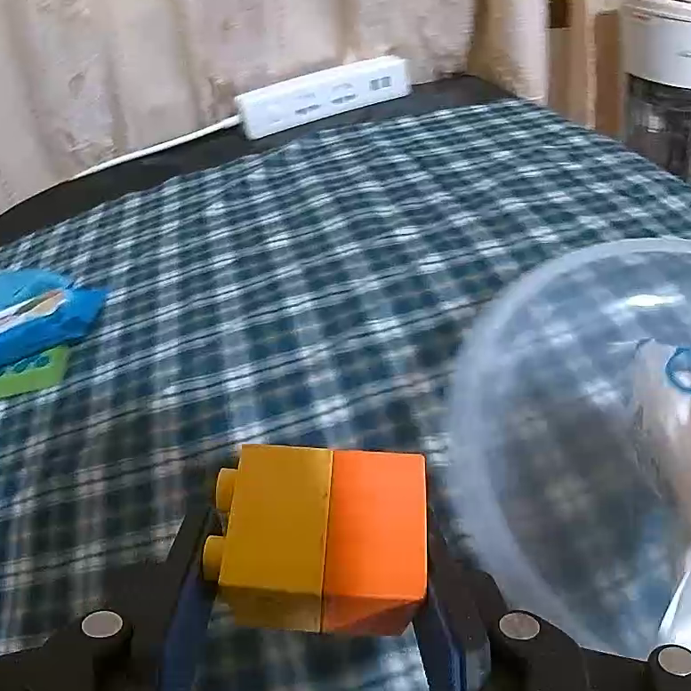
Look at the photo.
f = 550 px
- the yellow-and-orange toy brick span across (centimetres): 4
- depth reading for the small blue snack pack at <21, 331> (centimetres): 28
